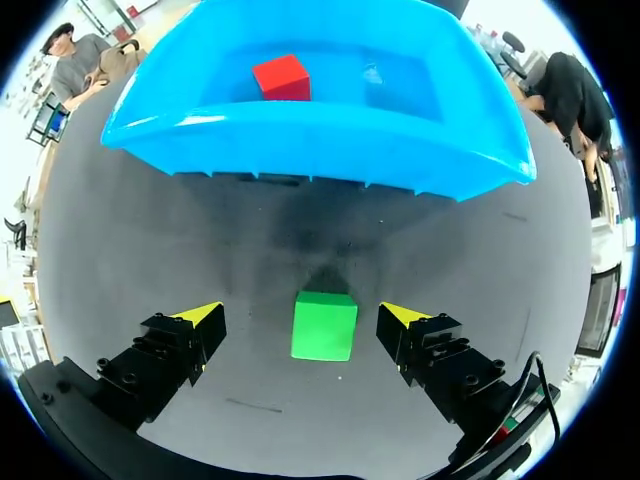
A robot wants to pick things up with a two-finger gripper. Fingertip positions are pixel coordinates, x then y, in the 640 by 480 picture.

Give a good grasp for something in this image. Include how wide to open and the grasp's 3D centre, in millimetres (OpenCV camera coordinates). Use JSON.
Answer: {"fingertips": [[277, 314], [367, 323]], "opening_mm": 52, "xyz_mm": [8, 49, 112]}

